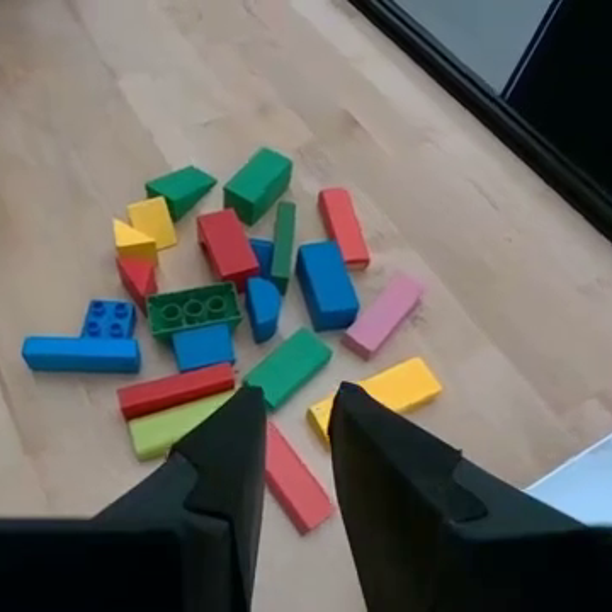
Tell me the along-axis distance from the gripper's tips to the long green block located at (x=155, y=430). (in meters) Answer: 0.202
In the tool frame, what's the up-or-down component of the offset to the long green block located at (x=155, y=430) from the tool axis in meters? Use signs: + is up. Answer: -0.139
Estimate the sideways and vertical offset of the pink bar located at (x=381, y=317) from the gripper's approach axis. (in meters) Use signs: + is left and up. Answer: -0.084, -0.092
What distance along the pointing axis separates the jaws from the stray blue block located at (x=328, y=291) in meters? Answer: 0.277
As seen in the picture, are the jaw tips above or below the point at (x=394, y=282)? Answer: Below.
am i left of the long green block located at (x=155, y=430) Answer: No.
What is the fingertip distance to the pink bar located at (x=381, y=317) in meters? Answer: 0.305
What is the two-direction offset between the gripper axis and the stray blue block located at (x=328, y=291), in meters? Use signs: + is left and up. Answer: -0.045, -0.071
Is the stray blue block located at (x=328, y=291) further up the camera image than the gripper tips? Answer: Yes.
